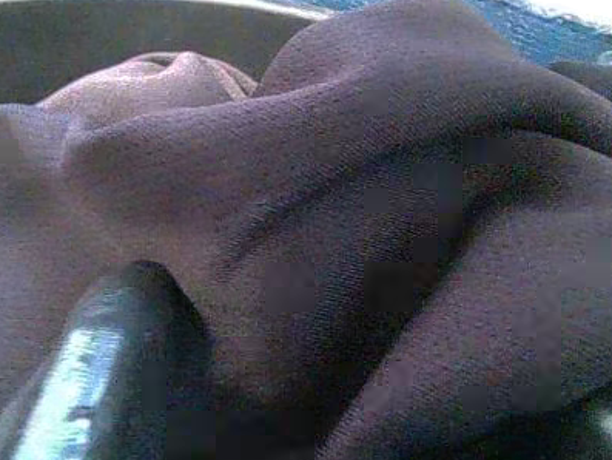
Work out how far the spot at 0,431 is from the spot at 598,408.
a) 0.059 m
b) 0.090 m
a
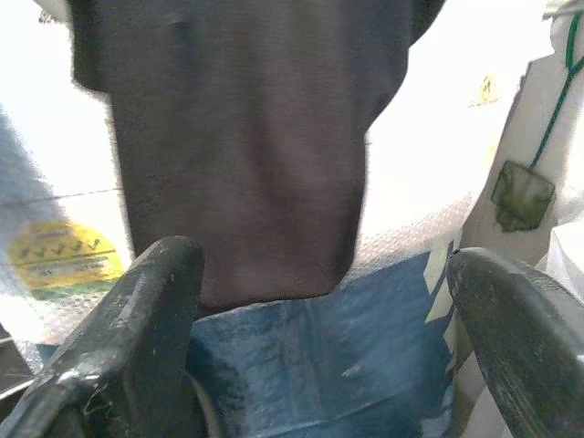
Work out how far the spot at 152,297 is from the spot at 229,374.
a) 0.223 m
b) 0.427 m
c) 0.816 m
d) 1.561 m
b
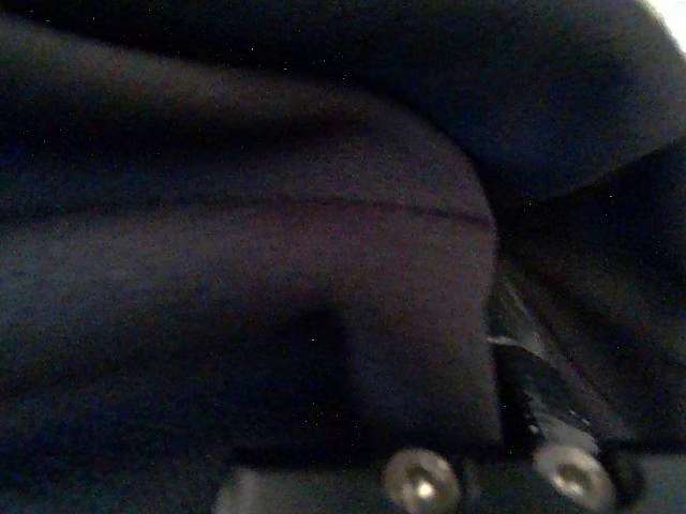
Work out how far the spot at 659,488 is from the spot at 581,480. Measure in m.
0.011 m.
